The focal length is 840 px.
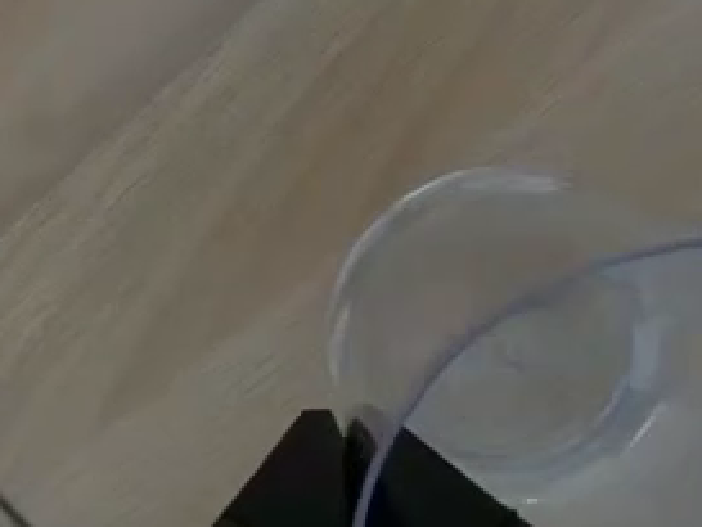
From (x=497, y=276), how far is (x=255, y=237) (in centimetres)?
4.8

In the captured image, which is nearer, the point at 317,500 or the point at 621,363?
the point at 317,500

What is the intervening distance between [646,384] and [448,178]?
0.194ft

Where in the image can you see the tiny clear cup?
(672, 433)

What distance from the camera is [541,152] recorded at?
0.162m

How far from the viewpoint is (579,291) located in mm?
167

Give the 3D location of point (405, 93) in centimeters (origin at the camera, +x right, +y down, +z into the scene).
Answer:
(1.0, -3.1, 15.9)

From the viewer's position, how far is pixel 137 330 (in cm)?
17.1

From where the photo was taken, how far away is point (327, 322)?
0.170 metres

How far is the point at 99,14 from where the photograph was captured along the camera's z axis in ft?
0.649

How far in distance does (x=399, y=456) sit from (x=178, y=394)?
3.78 inches

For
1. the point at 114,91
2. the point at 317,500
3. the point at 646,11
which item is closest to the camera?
the point at 317,500

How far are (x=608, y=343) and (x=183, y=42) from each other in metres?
0.118

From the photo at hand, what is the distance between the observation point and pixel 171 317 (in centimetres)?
17.0

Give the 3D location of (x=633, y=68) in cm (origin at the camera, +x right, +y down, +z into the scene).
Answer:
(5.0, -3.5, 15.8)

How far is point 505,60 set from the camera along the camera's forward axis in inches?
6.19

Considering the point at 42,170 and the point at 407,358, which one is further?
the point at 42,170

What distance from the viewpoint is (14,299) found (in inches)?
6.64
